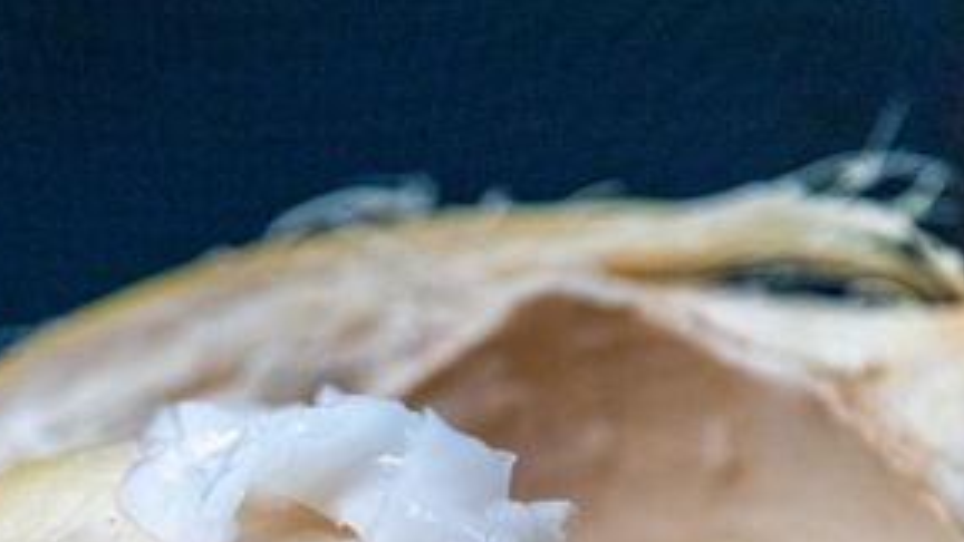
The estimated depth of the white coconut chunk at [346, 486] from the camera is 315 millimeters.
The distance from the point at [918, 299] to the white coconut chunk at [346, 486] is 111 millimeters.
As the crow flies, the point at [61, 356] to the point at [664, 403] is 68 millimeters.
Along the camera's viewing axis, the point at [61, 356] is 388 millimeters out.
